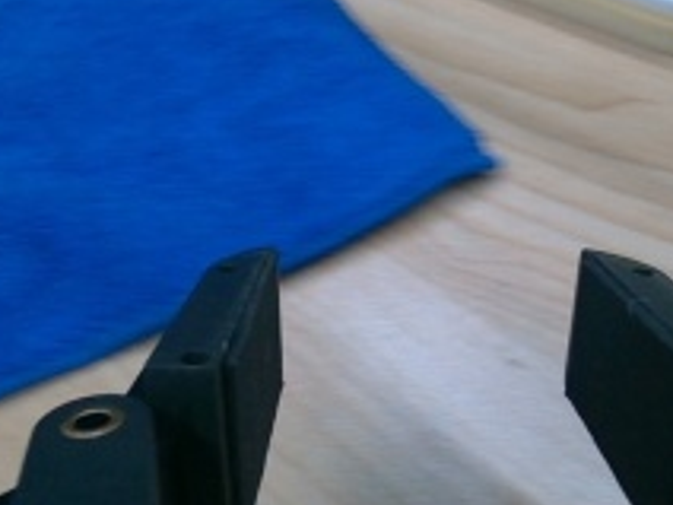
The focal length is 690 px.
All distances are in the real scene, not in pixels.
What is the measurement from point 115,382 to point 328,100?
0.311 feet

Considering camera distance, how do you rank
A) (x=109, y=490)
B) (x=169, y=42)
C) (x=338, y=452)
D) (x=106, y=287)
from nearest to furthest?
(x=109, y=490)
(x=338, y=452)
(x=106, y=287)
(x=169, y=42)

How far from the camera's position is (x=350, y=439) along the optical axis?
5.14 inches

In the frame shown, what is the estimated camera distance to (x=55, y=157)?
0.624 ft

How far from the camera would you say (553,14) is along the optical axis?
0.211 metres

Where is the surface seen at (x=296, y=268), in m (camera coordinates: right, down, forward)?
(-0.009, 0.004, 0.159)

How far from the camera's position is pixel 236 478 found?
0.076 metres

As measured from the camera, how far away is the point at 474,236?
6.26 inches

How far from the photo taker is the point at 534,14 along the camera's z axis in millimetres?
212

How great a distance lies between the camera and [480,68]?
0.198 m

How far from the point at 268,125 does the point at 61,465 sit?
13.7 centimetres

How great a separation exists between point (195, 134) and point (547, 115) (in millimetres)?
95

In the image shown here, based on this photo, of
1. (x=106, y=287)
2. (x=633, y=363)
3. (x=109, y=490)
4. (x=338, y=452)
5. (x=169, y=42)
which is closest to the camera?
(x=109, y=490)

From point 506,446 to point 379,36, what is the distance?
134mm

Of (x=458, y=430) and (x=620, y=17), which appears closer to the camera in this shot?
(x=458, y=430)

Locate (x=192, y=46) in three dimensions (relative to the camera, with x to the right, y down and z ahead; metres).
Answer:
(-0.044, -0.063, 0.216)

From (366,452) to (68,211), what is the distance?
9.9 cm

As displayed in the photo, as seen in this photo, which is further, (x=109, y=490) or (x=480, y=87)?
(x=480, y=87)

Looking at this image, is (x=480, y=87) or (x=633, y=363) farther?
(x=480, y=87)

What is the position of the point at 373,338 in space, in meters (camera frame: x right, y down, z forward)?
(0.008, 0.018, 0.144)

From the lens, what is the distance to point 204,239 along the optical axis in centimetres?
16.5

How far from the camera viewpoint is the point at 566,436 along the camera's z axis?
12.6 centimetres
